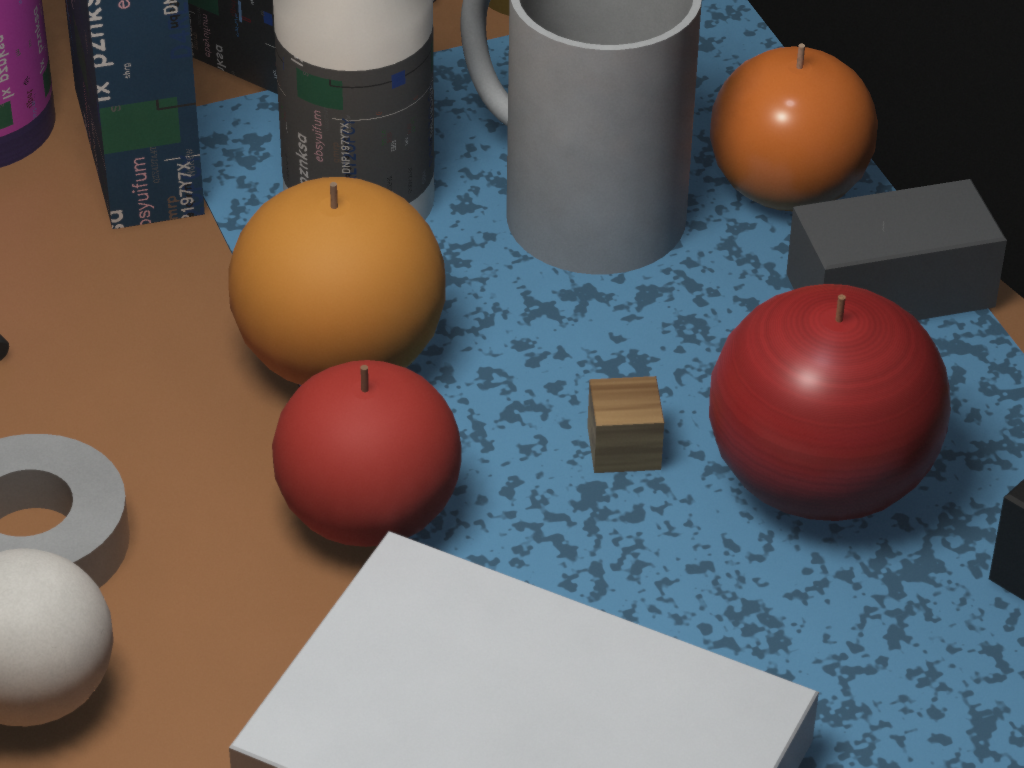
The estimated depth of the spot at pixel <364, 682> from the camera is 90.7 cm.
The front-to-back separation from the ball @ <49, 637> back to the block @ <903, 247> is 15.9 cm.
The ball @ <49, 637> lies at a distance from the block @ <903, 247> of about 35.3 cm.
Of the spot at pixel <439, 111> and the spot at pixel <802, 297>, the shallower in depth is the spot at pixel <802, 297>.
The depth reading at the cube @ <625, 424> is 99.8 cm.
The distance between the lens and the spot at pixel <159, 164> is 109.3 cm.
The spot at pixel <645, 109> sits 104.2 cm from the camera.
